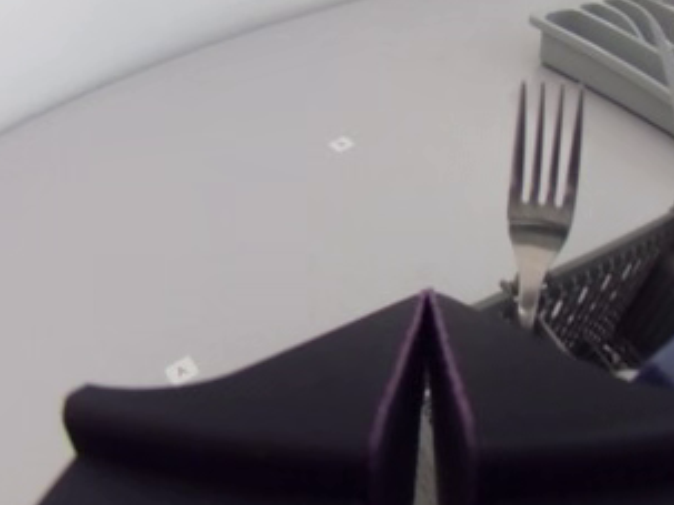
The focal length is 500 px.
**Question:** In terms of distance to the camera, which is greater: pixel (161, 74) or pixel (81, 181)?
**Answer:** The more distant is pixel (161, 74).

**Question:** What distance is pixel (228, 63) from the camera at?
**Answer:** Looks like 528 mm.

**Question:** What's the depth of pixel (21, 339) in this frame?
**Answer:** 298 mm from the camera.

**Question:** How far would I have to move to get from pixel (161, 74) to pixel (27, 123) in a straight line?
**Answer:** They're about 166 mm apart.

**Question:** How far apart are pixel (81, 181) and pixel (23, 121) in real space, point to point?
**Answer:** Approximately 172 mm.

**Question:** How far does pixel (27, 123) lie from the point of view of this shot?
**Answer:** That's 471 mm.

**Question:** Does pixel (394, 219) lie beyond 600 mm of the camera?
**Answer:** no

